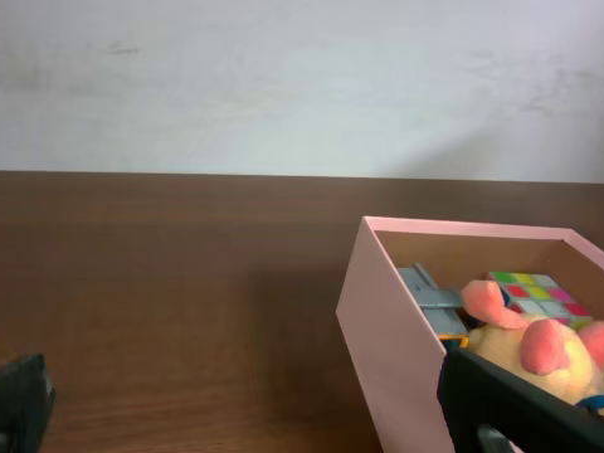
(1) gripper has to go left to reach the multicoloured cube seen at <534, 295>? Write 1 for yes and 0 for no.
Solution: 0
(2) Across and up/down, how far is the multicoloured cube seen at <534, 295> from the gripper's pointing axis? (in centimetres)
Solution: 23.4 to the right and 12.4 down
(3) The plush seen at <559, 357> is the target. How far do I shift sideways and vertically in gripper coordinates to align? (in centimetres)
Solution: 17.3 to the right and 9.2 down
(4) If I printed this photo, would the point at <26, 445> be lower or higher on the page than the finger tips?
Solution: lower
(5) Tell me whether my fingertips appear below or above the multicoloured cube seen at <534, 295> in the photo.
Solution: below
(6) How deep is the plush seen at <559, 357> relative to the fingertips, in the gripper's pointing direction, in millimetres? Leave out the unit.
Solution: 100
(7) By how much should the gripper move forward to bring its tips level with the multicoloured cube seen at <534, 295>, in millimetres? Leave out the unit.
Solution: 205
